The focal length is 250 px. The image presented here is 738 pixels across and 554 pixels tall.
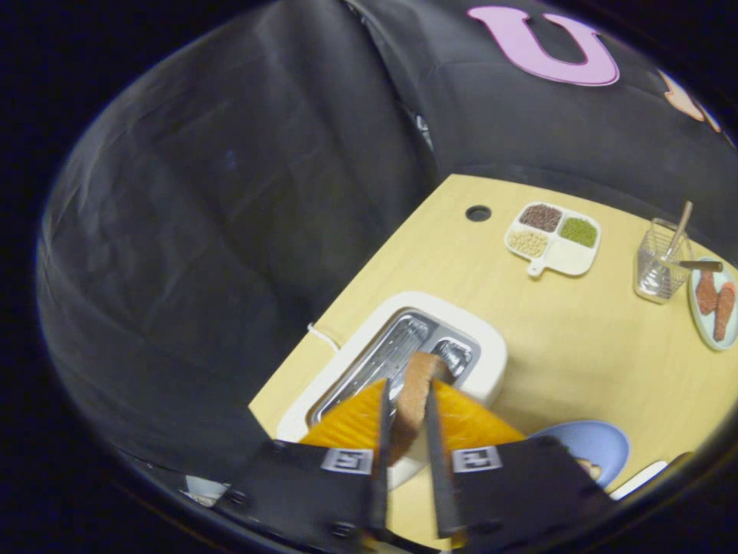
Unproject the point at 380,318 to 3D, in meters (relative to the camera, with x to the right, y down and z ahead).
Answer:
(0.010, 0.041, 0.215)

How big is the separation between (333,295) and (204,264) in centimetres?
36.2

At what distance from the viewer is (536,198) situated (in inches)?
17.06

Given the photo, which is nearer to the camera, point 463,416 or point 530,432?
point 463,416

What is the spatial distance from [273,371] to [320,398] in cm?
54.6

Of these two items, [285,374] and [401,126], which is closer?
[285,374]

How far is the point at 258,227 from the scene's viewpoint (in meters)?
0.517

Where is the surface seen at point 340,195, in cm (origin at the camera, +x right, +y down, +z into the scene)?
(-7.7, -23.5, 61.0)

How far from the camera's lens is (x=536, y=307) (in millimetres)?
297

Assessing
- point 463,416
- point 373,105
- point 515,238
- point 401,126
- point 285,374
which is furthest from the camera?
point 401,126

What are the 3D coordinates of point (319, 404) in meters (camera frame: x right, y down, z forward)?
(-0.045, 0.118, 0.180)

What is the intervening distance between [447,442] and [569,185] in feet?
2.292

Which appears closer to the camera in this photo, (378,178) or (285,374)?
(285,374)

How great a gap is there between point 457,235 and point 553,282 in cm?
21.4

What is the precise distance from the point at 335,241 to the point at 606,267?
1.978ft

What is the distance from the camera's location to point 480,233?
0.436 meters

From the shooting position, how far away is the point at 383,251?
0.524 metres

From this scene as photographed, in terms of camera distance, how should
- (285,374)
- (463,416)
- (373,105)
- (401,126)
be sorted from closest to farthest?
(463,416)
(285,374)
(373,105)
(401,126)

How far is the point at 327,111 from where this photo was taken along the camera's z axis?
0.479 m

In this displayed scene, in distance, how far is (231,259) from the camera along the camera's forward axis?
49.7cm

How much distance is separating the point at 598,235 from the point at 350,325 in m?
0.475

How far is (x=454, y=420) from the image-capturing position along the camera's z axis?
0.087m

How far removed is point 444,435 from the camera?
3.04 inches
